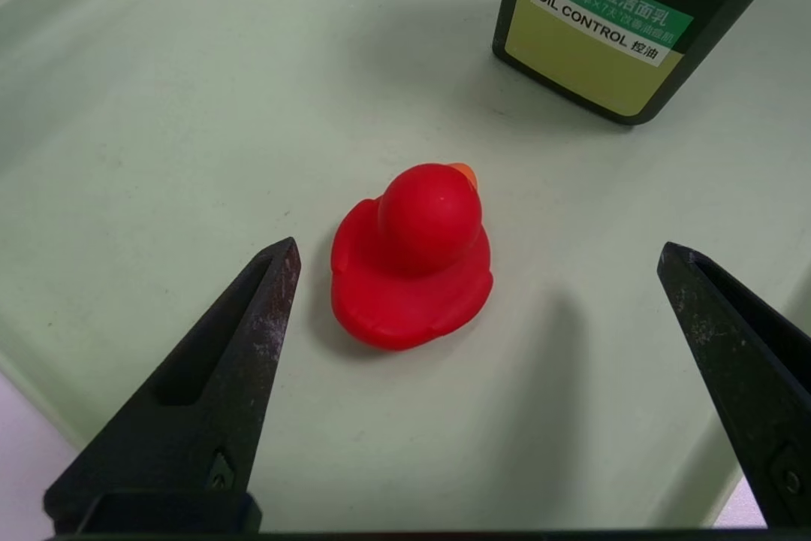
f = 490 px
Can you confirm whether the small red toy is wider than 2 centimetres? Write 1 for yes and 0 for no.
1
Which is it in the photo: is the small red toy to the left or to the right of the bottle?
left
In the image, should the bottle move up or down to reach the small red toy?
down
